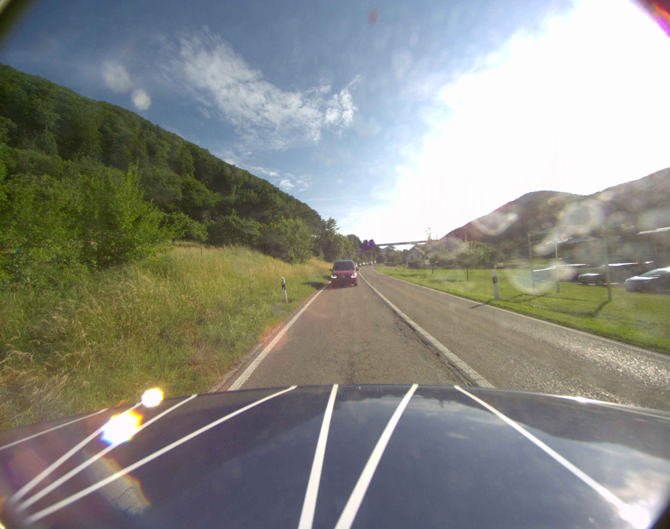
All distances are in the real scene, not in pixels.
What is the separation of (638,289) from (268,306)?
24218 mm

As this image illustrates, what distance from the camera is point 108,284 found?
234 inches

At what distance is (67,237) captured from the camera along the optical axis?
5974mm

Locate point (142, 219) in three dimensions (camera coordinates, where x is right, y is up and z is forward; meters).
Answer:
(-7.15, 1.76, 8.70)

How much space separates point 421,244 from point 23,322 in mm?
35853

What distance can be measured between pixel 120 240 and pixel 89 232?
0.81 meters

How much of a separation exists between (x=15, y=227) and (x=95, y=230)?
1.69m

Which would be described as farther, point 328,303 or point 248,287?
point 248,287

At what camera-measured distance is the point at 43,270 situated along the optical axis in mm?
6037

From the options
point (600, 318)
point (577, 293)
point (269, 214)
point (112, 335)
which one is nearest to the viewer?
point (112, 335)

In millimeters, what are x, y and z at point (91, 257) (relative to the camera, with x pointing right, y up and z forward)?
(-7514, 284, 7220)

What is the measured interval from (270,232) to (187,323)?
77.1ft

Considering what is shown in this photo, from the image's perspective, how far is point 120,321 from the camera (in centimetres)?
454

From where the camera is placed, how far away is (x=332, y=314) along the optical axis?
7.66 m

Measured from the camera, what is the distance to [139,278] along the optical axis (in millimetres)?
6790

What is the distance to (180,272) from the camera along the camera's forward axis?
9.69 metres

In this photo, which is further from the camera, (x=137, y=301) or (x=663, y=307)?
(x=663, y=307)

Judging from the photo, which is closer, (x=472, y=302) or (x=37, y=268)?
(x=37, y=268)

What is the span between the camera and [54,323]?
447 cm

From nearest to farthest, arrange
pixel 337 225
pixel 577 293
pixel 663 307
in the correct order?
1. pixel 663 307
2. pixel 577 293
3. pixel 337 225

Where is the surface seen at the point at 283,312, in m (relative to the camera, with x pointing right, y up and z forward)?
(-1.70, -1.45, 7.53)

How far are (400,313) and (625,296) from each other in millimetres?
16754

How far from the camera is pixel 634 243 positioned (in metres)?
32.4
